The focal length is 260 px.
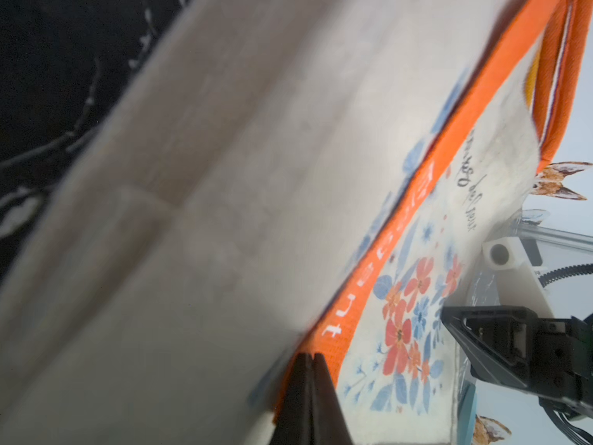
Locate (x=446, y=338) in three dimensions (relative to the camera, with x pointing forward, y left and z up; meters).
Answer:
(0.239, -0.143, -0.103)

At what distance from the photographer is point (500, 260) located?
26.5cm

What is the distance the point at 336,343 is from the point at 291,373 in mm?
26

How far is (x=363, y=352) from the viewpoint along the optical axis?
0.435 feet

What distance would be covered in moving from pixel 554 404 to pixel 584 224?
66.9cm

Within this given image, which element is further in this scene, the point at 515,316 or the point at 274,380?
the point at 515,316

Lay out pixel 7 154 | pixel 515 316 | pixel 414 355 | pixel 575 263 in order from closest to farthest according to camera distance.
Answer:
1. pixel 7 154
2. pixel 414 355
3. pixel 515 316
4. pixel 575 263

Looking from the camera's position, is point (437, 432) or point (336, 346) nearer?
point (336, 346)

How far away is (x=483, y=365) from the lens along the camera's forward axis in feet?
0.736

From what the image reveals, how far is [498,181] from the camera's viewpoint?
20.5 cm

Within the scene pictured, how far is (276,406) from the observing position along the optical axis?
0.088 m

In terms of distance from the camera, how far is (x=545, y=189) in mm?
562

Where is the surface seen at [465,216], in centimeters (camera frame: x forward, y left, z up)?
(19.7, -13.3, 0.4)

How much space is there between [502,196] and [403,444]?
21.8 cm

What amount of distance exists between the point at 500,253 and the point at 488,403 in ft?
2.095

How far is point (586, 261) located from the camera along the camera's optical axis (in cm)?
64.3

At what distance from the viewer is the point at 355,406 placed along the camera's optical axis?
5.36 inches

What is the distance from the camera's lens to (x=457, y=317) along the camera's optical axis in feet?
0.749

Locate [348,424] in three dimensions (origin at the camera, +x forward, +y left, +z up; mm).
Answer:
(132, -27, -97)

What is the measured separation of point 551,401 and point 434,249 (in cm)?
17.0

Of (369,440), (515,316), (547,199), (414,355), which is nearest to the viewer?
(369,440)

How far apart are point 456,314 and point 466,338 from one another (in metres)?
0.020

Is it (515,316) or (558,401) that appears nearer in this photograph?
(558,401)
